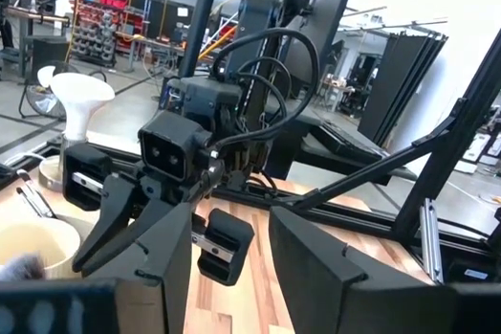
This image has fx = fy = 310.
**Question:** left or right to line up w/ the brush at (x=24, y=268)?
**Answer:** left

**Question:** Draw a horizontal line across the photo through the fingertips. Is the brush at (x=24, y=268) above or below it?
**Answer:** below

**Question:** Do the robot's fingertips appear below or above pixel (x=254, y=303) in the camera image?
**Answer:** above

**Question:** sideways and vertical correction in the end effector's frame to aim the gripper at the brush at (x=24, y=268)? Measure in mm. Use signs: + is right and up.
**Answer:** -110, -56

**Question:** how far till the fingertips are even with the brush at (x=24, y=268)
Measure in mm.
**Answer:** 42

